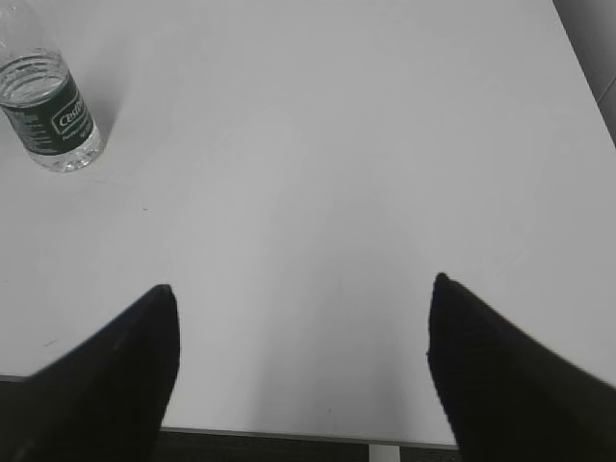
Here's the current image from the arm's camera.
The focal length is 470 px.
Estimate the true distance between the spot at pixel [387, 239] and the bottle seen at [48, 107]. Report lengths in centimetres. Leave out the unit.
27.6
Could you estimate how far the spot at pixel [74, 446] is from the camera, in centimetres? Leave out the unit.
6.8
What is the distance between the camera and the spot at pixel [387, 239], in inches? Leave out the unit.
15.2
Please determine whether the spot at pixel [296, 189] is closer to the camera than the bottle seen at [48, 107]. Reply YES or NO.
NO.
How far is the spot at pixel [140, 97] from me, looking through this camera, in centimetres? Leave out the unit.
46.6
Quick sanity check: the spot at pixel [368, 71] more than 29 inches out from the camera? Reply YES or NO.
NO.
